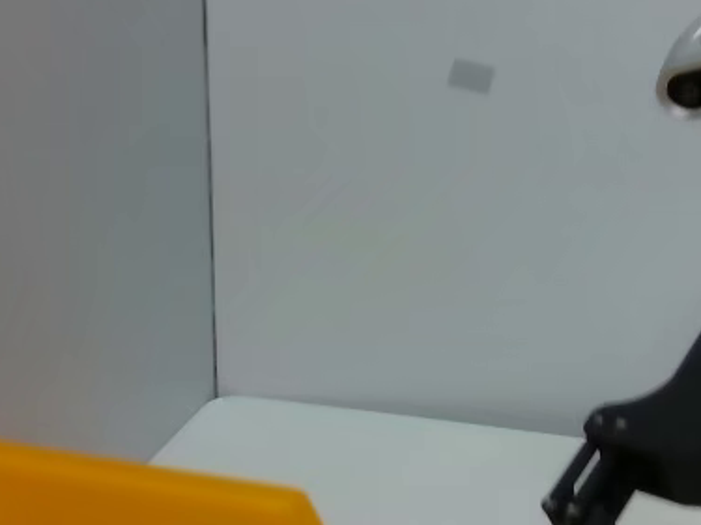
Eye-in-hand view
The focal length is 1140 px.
The point at (x=429, y=303) sits 875 mm from the camera.
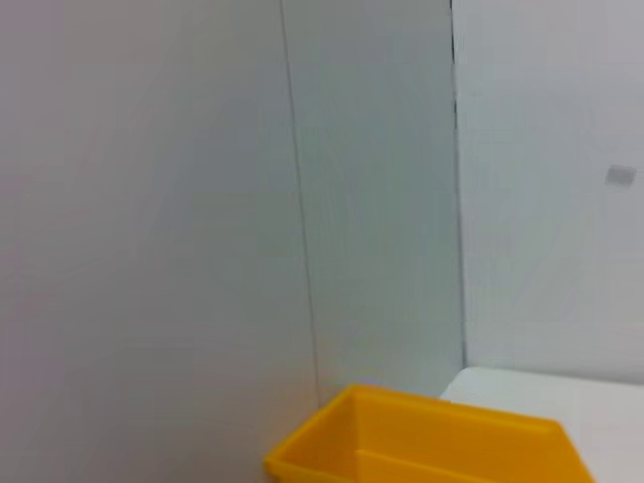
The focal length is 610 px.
The point at (x=142, y=117) sits 347 mm from the camera.
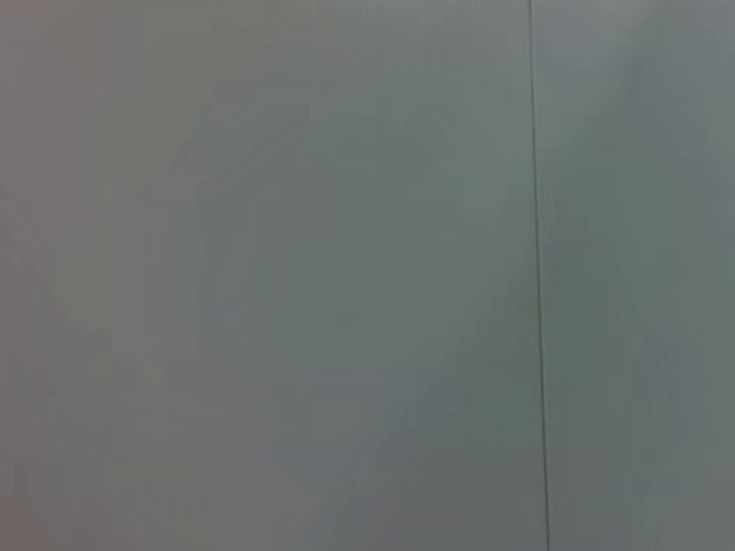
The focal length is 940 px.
The point at (x=421, y=274) sits 477 mm from the camera.
